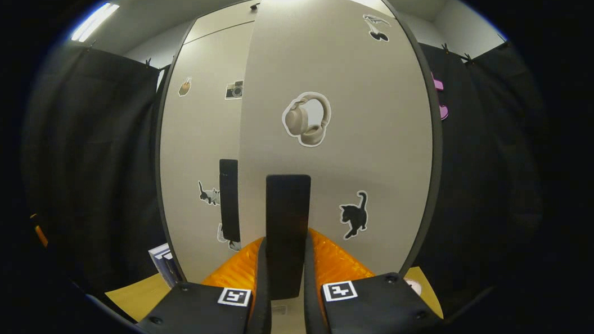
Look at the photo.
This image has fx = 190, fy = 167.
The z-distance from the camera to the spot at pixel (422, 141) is 7.2in.
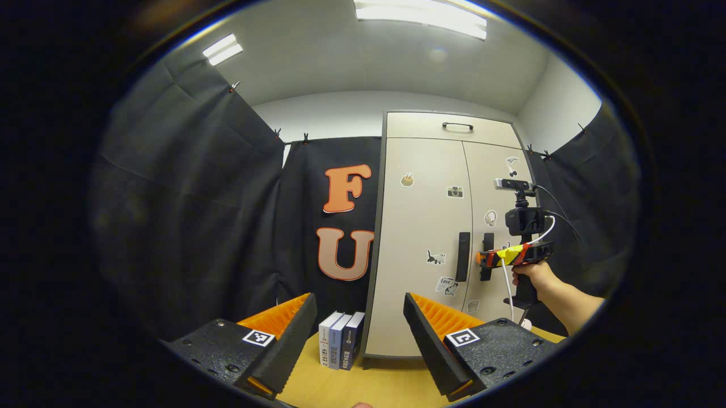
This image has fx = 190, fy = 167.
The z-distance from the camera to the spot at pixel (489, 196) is 17.0in.
